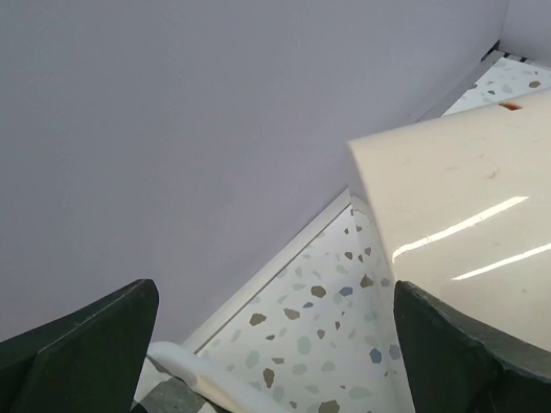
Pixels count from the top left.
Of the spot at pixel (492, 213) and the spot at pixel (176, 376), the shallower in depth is the spot at pixel (492, 213).
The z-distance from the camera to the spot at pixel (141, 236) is 380mm.
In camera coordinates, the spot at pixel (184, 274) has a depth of 442mm.
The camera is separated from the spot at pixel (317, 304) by 463mm.
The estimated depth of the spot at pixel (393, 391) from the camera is 386mm.
